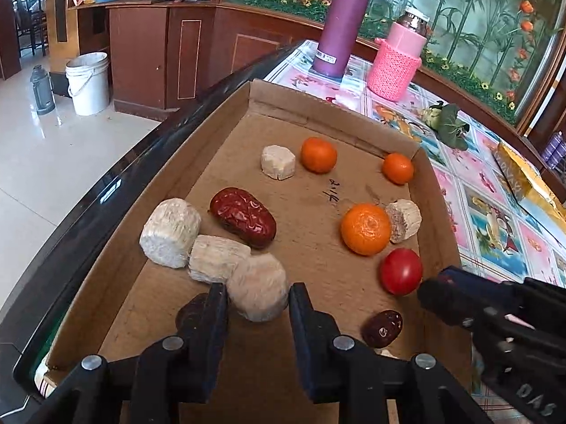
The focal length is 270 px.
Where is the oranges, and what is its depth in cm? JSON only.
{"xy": [365, 229], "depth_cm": 16.7}
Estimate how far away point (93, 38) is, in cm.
134.4
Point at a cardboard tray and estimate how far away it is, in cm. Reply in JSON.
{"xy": [216, 400], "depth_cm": 11.1}
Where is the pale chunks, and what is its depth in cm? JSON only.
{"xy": [170, 238], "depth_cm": 13.0}
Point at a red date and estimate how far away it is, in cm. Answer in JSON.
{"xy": [243, 216], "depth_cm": 15.8}
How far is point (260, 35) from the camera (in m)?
1.13
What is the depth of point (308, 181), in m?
0.22
